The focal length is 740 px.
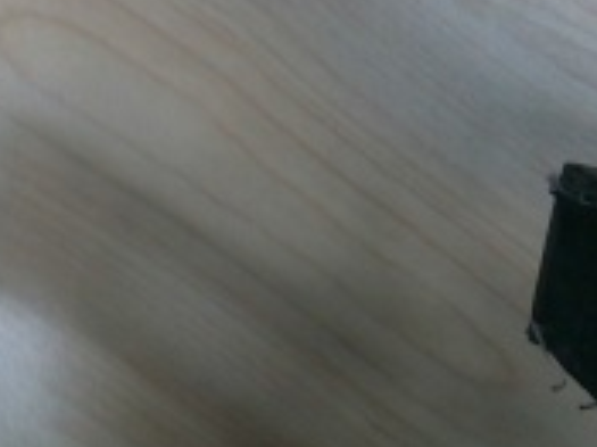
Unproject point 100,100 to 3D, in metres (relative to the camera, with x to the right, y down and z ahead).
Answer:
(-0.032, -0.020, 0.115)

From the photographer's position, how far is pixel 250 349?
0.123 m

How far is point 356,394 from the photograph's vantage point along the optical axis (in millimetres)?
127

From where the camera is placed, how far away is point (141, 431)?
4.79 inches

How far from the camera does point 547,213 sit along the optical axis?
13.0 cm

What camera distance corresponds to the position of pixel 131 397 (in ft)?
0.396

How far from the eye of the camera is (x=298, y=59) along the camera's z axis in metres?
0.120

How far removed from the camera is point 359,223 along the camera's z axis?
125 mm

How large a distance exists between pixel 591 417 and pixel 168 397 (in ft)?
0.228

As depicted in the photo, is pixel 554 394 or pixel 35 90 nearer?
pixel 35 90

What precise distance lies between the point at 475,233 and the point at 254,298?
0.038 metres

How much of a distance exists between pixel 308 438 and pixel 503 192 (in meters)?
0.051

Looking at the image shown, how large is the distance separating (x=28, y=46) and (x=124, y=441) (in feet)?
0.218

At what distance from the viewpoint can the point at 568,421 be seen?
0.134 metres

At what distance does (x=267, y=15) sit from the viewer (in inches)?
4.68

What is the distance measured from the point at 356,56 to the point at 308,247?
0.032 meters

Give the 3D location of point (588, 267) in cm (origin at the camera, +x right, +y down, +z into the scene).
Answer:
(3.3, 0.5, 9.4)

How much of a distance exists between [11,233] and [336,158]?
54mm

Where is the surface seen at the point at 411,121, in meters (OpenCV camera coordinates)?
(0.018, -0.017, 0.125)
